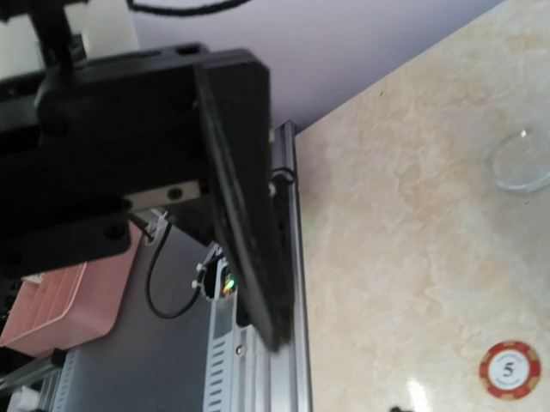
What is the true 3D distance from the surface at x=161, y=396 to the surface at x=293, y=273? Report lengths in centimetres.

~21.4 centimetres

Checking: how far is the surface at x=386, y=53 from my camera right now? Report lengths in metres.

~0.544 metres

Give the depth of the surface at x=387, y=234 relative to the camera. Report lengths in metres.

~0.393 metres

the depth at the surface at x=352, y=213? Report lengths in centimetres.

~44.2 centimetres

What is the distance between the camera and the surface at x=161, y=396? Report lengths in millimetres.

~474 millimetres

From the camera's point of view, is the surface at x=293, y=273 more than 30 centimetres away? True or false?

true

